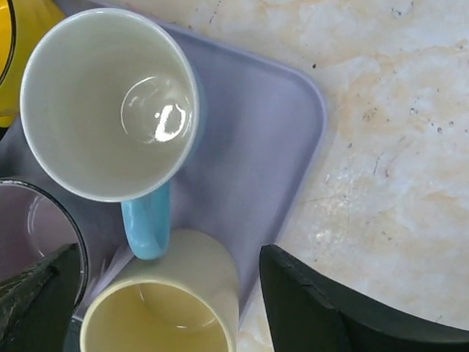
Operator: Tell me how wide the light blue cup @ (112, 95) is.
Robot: 8.2 cm
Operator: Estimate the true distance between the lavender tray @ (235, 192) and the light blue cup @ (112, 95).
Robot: 10.4 cm
